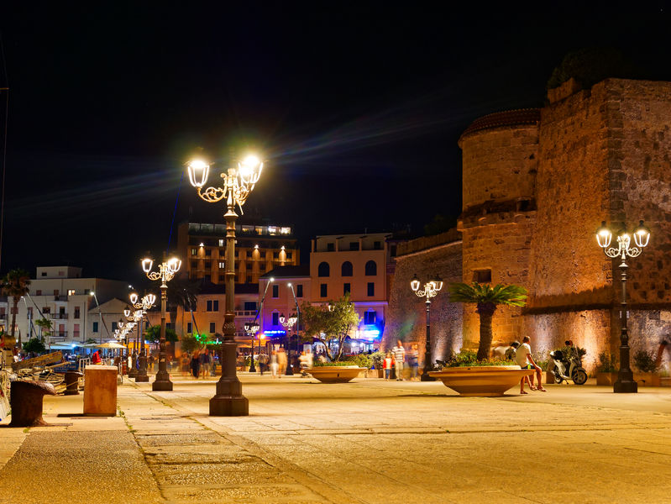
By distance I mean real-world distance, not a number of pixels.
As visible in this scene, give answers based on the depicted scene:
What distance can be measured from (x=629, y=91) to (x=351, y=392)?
53.8 feet

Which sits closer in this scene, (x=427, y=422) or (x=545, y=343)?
(x=427, y=422)

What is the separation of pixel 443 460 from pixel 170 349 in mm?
65148

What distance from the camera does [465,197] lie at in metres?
41.4

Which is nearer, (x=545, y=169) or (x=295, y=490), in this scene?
(x=295, y=490)

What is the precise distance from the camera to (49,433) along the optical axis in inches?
460

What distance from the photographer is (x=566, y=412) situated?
1555cm

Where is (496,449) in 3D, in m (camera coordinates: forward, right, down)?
(9.73, 1.78, 2.19)

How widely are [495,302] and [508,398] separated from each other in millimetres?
12472

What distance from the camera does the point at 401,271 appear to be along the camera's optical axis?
6056 cm

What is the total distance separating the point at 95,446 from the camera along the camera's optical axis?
33.2ft

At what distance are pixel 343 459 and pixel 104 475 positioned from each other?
8.01 feet

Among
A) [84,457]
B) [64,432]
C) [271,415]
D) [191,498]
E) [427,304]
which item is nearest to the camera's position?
[191,498]

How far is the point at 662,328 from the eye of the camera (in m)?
31.2

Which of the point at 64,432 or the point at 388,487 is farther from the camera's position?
the point at 64,432

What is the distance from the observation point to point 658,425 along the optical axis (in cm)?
1284

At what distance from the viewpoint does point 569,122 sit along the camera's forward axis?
117 ft

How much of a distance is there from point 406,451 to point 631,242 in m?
24.6

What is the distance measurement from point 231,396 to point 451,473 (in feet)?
26.3

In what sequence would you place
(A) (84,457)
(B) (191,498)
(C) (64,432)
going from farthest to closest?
1. (C) (64,432)
2. (A) (84,457)
3. (B) (191,498)

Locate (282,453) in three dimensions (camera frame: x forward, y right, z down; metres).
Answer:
(9.42, -0.57, 2.15)

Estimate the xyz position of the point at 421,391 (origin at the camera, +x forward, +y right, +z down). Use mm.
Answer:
(25203, 2453, 4004)

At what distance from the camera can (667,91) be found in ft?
109
